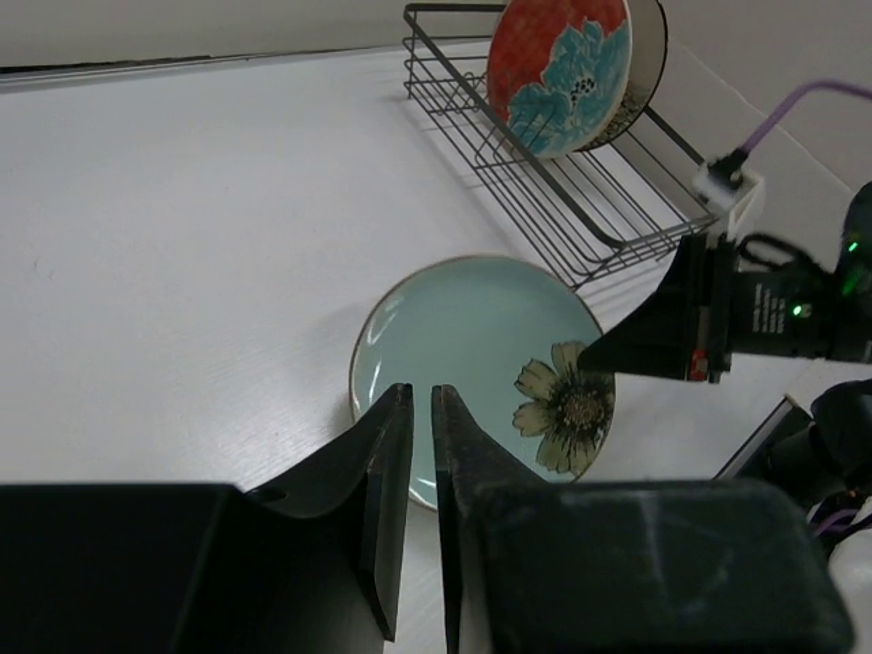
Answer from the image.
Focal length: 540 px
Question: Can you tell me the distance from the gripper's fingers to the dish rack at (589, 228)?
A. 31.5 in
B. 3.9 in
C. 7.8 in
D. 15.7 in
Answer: D

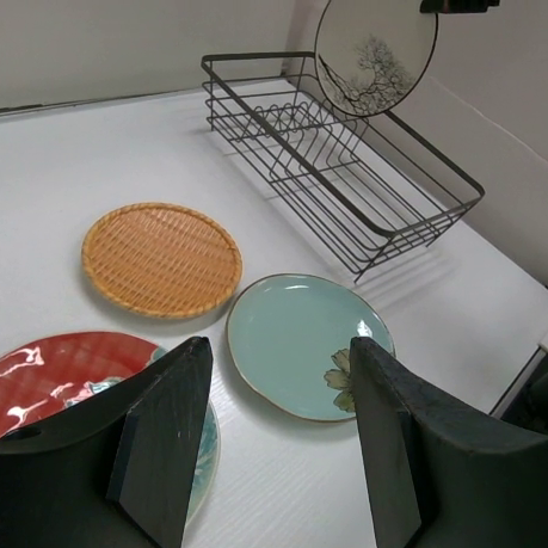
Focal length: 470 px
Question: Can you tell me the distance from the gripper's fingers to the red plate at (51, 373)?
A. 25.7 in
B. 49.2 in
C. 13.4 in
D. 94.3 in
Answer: C

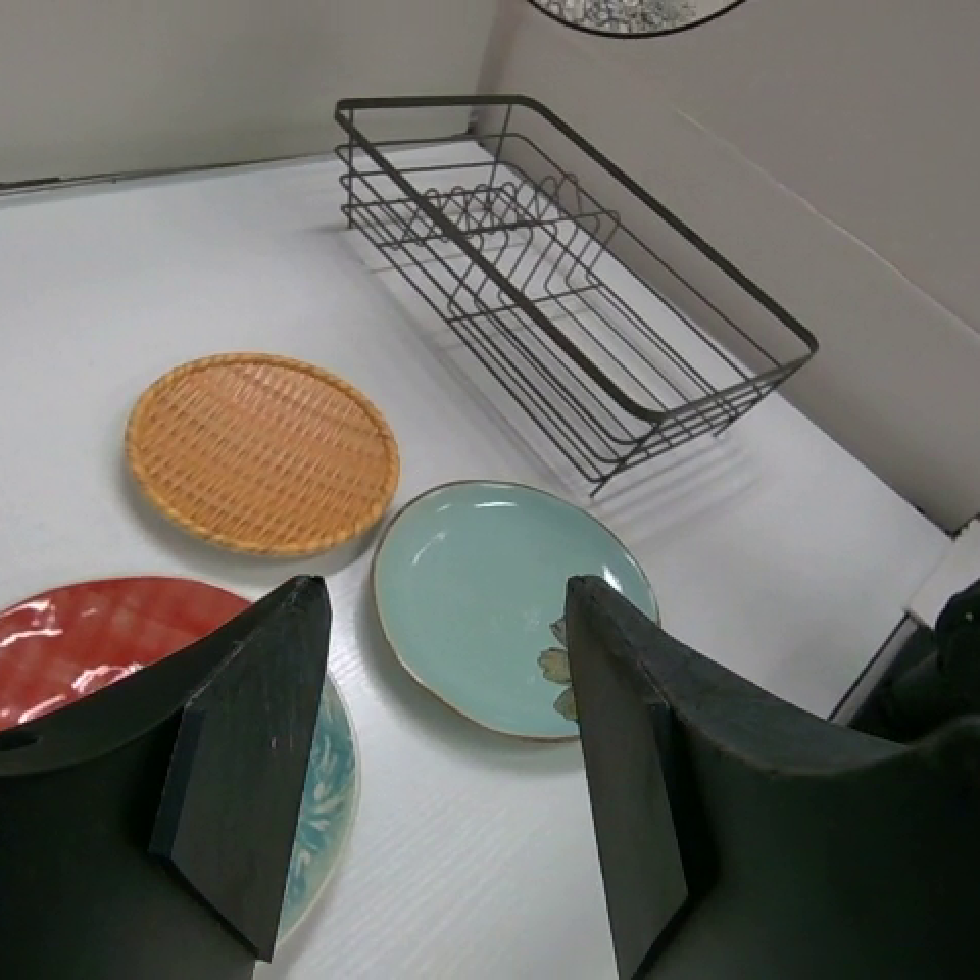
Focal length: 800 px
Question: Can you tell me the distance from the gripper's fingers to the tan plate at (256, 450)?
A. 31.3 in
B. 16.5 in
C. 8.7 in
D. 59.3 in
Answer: B

